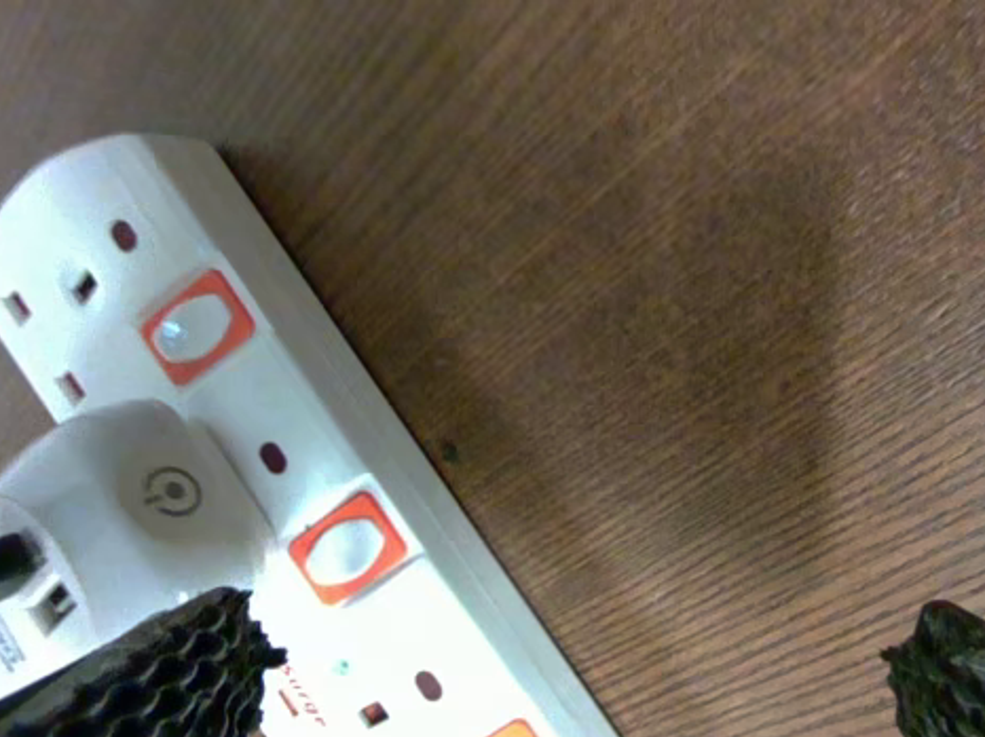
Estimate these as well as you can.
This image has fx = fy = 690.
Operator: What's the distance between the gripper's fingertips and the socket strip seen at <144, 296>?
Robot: The socket strip seen at <144, 296> is 4.6 inches away.
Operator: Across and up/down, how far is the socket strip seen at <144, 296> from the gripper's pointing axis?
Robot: The in-plane displacement from the gripper axis to the socket strip seen at <144, 296> amounts to 3.7 inches left and 1.1 inches up.
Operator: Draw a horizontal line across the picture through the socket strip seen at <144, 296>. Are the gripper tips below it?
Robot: Yes.
